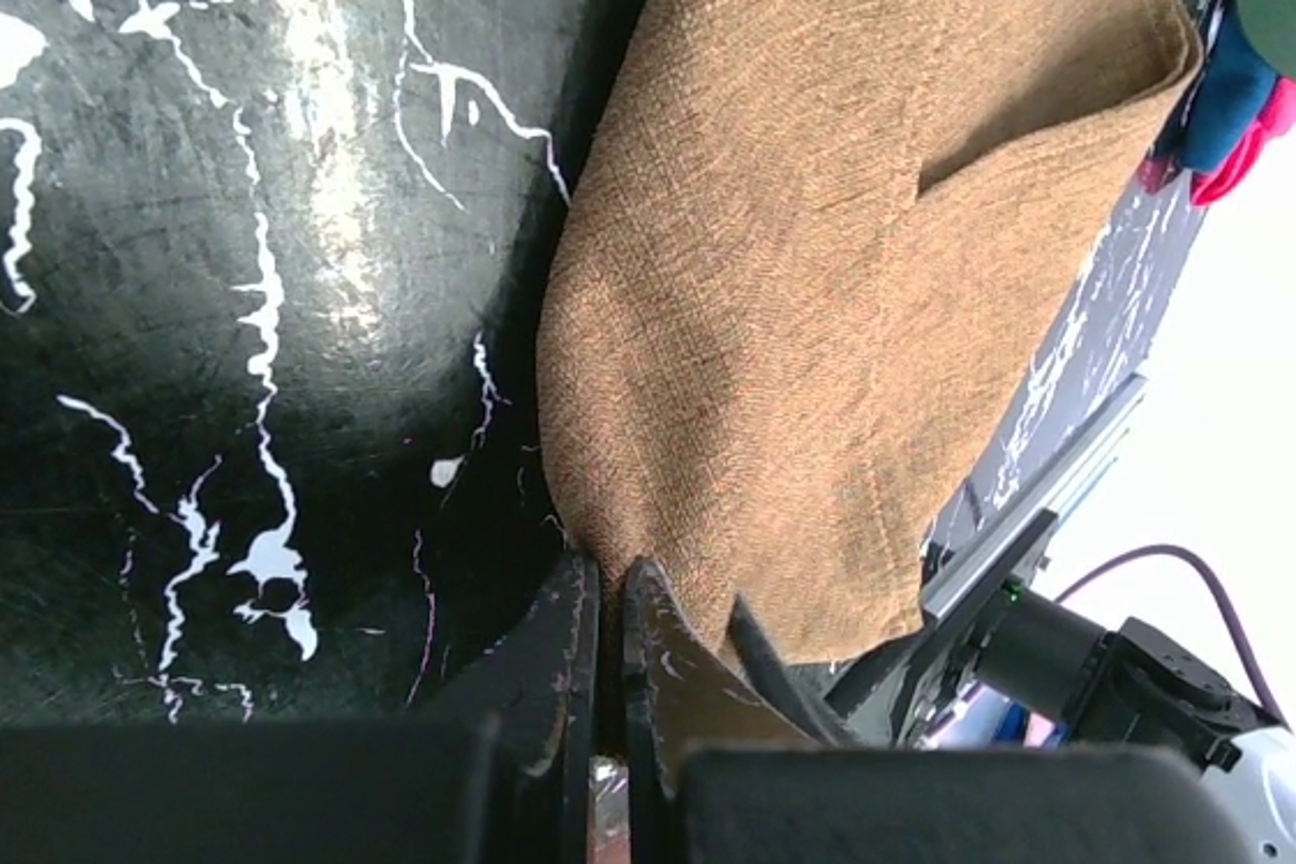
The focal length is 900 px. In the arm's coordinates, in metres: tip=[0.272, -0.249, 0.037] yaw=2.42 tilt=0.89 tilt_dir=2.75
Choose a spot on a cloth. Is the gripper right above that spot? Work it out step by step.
Cloth: pixel (1239, 82)
Where the gripper would land: (599, 560)
Offset right in the picture ≈ 0.439 m
Offset up in the picture ≈ 0.009 m
Picture right, in the arm's axes = (cos(yaw), sin(yaw)) = (cos(2.42), sin(2.42)) = (-0.751, 0.661)
Picture up, in the arm's axes = (-sin(yaw), cos(yaw)) = (-0.661, -0.751)
Move = offset right × picture right + offset up × picture up = 0.439 × (-0.751, 0.661) + 0.009 × (-0.661, -0.751) = (-0.336, 0.283) m
New position = tip + move = (0.272, -0.249) + (-0.336, 0.283) = (-0.064, 0.034) m
Distance to move = √((-0.336)² + 0.283²) = 0.439 m
Lined up (within 0.02 m)? 0.439 ≥ 0.02, so no
